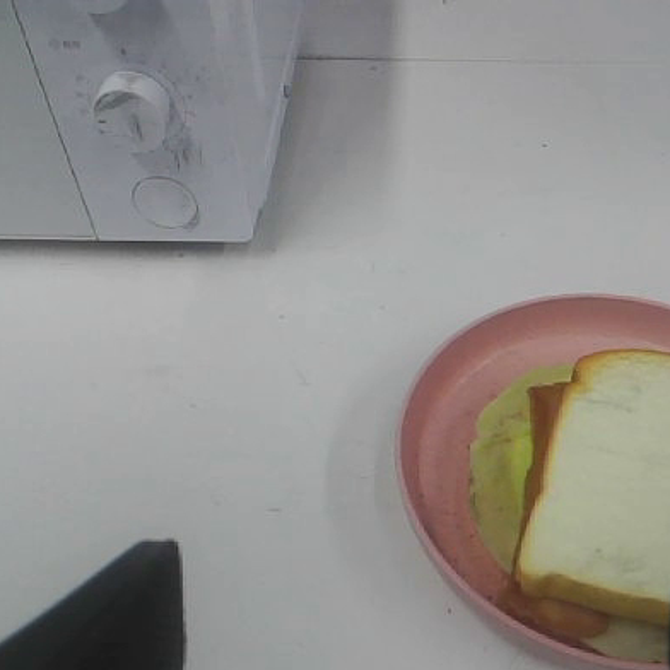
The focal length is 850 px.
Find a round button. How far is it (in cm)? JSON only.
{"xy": [164, 200], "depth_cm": 49.0}
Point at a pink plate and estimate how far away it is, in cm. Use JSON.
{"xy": [544, 332], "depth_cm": 46.5}
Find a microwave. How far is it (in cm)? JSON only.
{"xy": [43, 118], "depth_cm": 45.1}
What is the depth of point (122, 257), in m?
0.529
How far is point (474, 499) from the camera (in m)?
0.396
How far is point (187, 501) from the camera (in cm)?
41.3
